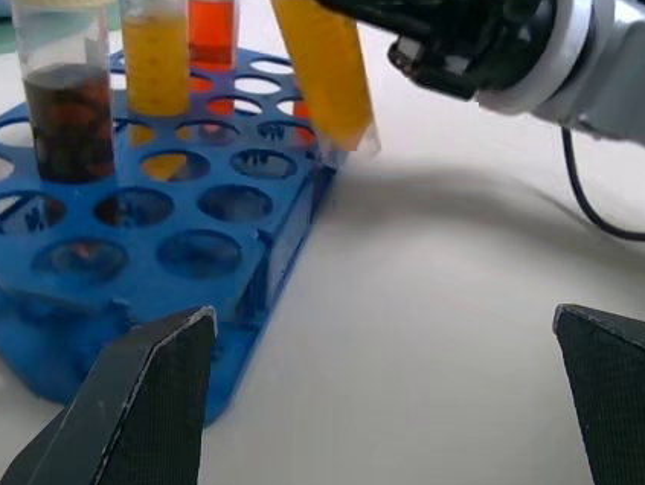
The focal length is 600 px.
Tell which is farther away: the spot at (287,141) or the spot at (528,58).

spot at (287,141)

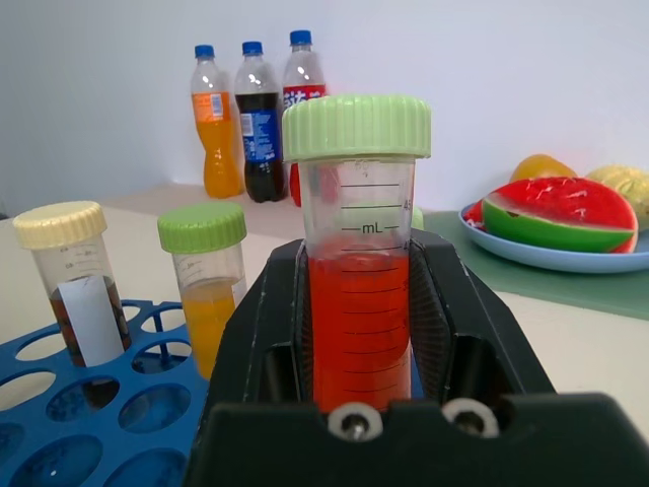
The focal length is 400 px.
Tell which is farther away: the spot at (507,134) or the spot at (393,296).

spot at (507,134)

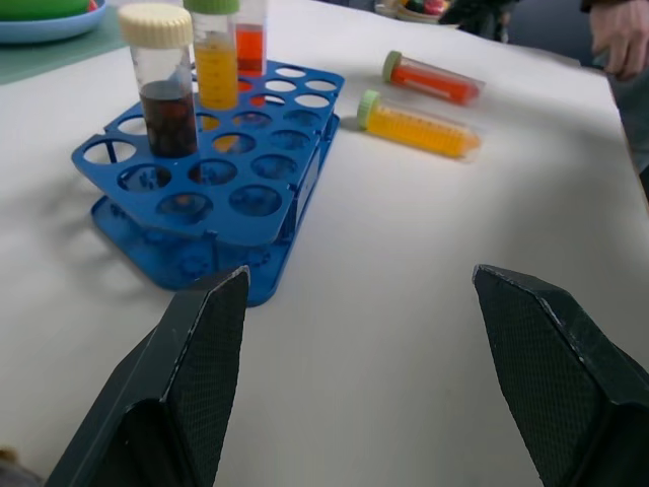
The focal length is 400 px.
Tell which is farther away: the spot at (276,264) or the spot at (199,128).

spot at (199,128)

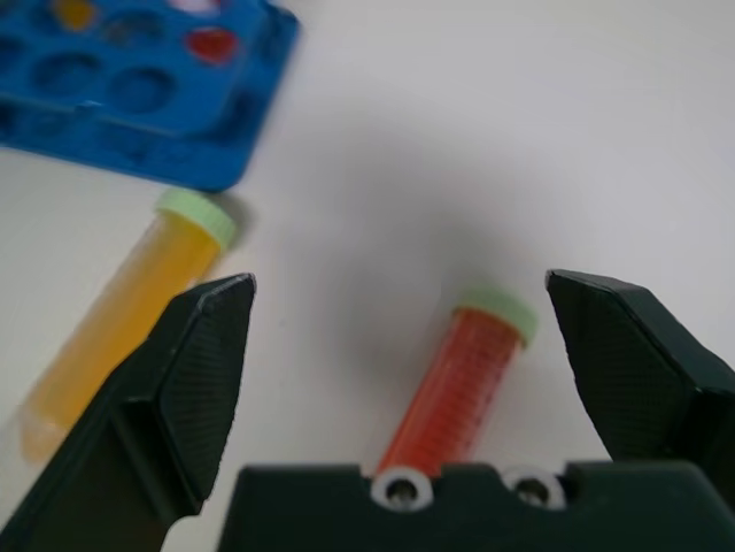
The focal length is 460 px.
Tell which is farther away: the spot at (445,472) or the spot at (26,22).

spot at (26,22)

